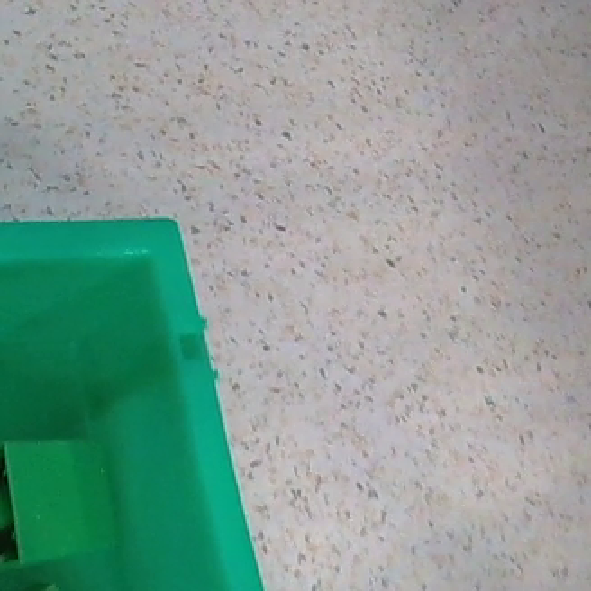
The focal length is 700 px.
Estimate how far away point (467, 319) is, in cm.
33.5
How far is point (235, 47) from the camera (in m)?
0.309
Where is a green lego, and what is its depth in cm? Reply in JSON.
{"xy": [20, 503], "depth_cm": 18.3}
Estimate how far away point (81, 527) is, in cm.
19.7
